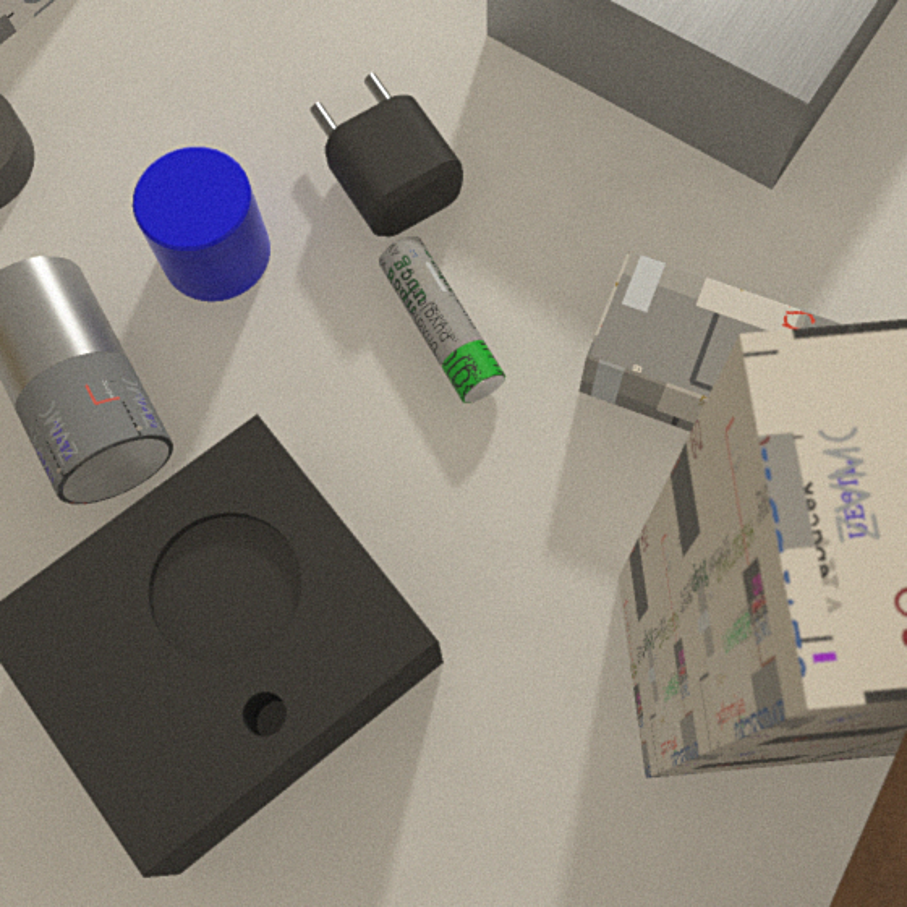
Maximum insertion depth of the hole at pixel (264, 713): 1.9 cm
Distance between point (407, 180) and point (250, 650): 13.9 cm
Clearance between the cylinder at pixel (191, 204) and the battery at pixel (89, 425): 2.0 cm
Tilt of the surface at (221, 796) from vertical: 90 deg
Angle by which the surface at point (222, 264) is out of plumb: 0 deg
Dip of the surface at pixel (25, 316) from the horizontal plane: 4 deg
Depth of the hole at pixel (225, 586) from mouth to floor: 0.4 cm
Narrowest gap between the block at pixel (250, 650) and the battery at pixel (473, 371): 4.9 cm
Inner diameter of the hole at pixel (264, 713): 1.0 cm
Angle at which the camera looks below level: 71 deg
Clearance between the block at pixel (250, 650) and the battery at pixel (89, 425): 1.5 cm
